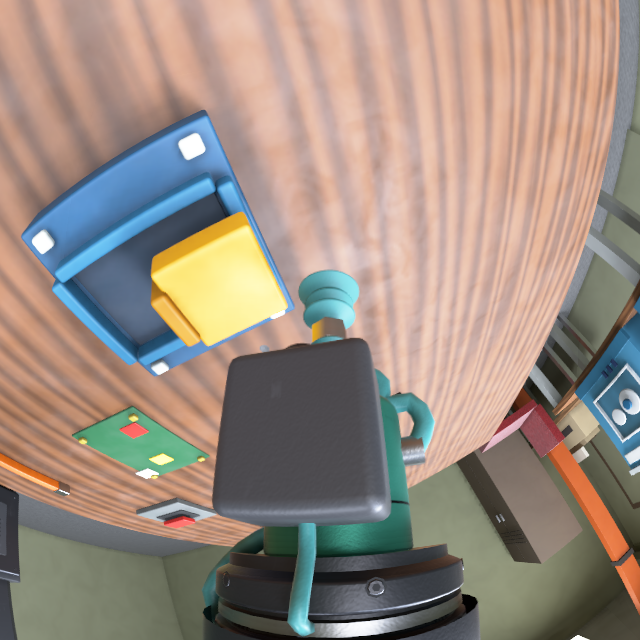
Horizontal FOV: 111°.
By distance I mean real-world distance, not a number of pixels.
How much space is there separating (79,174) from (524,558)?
13.711 feet

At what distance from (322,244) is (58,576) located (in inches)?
172.82

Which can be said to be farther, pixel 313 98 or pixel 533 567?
pixel 533 567

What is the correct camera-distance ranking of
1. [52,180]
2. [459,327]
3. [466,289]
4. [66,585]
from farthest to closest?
[66,585]
[459,327]
[466,289]
[52,180]

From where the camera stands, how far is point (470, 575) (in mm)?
2899

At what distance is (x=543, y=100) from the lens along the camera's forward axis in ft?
0.611

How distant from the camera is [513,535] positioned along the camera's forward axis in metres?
2.524

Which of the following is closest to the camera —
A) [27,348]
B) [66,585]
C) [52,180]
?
[52,180]

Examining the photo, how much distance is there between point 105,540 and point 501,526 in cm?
464.0

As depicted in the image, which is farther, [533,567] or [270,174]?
[533,567]

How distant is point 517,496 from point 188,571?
4554mm

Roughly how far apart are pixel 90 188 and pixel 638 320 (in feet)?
5.514

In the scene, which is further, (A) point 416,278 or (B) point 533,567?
(B) point 533,567

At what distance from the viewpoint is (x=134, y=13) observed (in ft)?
0.282

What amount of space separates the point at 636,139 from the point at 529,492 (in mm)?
3205

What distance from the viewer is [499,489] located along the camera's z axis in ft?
8.643

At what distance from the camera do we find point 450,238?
25.9 cm

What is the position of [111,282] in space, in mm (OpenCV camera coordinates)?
(-109, -20, 148)

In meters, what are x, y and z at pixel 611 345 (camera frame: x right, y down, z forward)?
(1.245, 0.109, 1.018)

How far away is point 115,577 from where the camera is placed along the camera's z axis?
274.3 cm

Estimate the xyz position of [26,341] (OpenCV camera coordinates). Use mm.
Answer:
(-213, 16, 172)

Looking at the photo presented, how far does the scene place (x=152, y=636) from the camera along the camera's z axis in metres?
2.497

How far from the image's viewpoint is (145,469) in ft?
1.080
